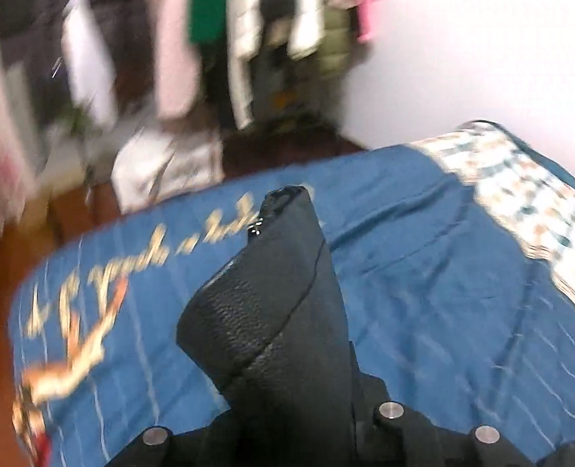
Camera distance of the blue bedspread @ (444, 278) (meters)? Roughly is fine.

Around 0.37 meters.

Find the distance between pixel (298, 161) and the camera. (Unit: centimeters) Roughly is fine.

Around 145 centimeters.

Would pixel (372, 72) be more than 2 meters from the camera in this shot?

No.

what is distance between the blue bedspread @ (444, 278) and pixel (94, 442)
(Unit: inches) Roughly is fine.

Around 17 inches.

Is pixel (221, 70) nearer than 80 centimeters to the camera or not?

No.

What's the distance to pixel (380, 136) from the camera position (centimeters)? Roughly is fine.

Around 139 centimeters.

